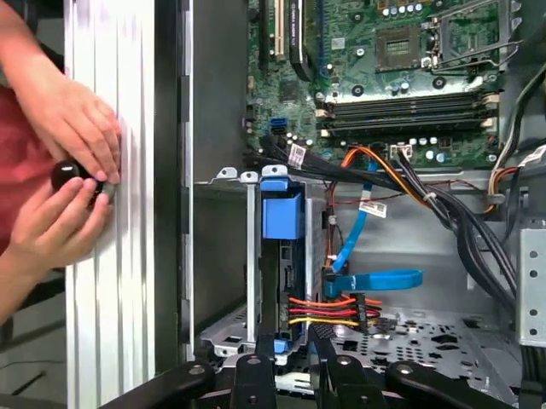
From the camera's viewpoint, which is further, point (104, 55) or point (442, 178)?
point (104, 55)

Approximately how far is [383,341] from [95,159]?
0.386 meters

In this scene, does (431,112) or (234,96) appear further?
(234,96)

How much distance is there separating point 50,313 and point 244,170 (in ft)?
4.270

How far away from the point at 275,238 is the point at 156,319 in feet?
0.325

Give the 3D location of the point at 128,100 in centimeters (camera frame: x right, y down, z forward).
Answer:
(-19.2, -14.5, 45.3)

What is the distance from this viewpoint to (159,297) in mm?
229

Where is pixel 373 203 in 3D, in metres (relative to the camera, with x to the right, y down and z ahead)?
(0.089, -0.004, 0.295)

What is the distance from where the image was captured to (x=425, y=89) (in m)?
0.321

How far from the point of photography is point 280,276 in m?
0.225

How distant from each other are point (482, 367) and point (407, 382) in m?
0.175

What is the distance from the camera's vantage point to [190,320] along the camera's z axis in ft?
0.752

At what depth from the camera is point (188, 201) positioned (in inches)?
9.06

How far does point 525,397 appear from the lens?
171mm

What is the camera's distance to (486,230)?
0.243m

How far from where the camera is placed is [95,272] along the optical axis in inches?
18.64

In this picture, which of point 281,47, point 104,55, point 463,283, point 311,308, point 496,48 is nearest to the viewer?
point 311,308
